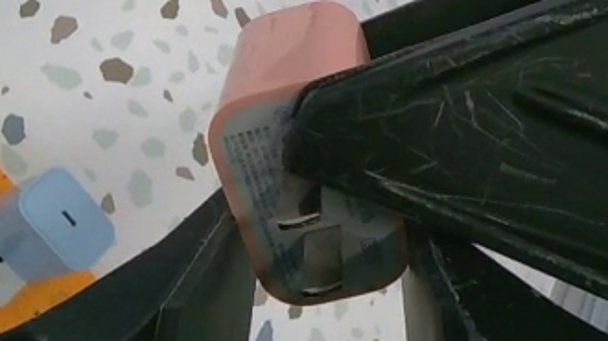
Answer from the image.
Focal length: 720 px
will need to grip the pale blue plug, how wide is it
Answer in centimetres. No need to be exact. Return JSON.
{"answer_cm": 5}
